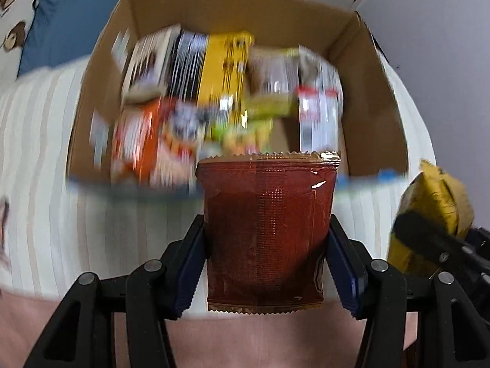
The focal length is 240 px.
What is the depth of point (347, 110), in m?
0.348
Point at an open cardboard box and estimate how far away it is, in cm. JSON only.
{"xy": [375, 86], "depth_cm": 29.0}
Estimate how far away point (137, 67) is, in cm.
27.2
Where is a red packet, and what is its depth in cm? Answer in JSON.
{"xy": [266, 234], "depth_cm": 9.5}
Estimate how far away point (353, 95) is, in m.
0.333
